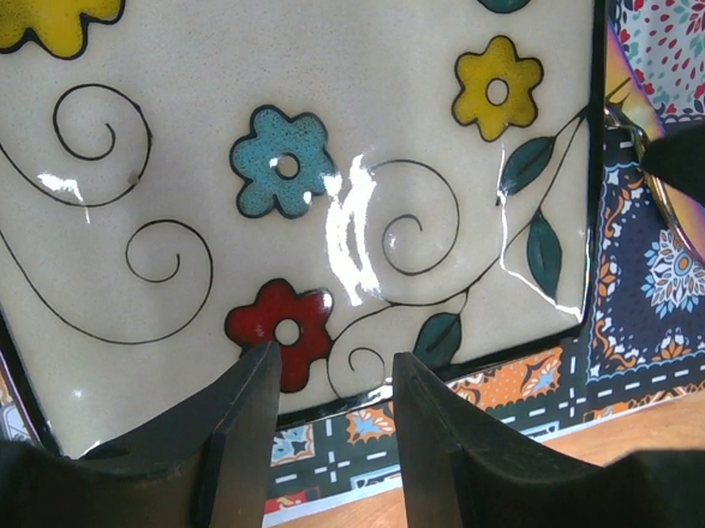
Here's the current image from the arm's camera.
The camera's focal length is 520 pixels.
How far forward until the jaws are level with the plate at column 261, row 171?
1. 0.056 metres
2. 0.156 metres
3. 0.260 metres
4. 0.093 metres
1.
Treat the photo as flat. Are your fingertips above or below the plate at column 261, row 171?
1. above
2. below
2.
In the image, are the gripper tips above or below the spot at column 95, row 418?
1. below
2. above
2.
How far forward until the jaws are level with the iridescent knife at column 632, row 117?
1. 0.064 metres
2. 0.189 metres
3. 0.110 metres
3.
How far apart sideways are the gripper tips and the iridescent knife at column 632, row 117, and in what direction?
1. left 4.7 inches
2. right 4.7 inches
2.
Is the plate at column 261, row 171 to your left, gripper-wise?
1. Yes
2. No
1.
